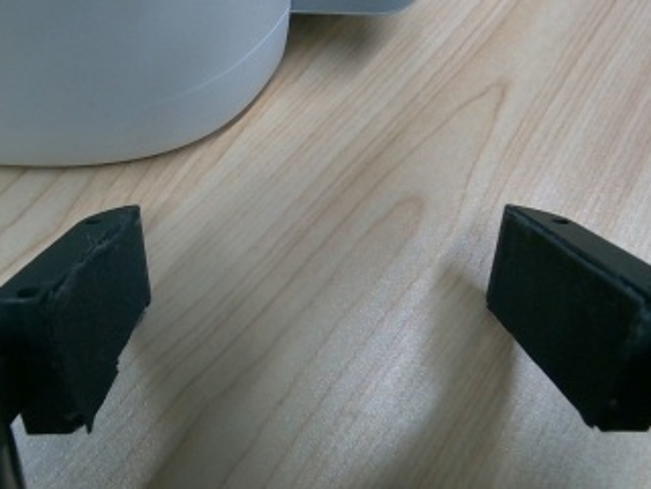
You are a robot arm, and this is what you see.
How much distance separates the camera from pixel x=503, y=343?
[A] 10cm [B] 1cm [C] 5cm [D] 3cm
A
What distance is there between pixel x=432, y=469 and pixel x=440, y=286?
[A] 7cm [B] 4cm
B
Given pixel x=352, y=227 and pixel x=304, y=62, return the one closer to the camera.
[A] pixel x=304, y=62 [B] pixel x=352, y=227
B
I want to know how far pixel x=440, y=286 is from the camera.
[A] 21cm [B] 11cm
B
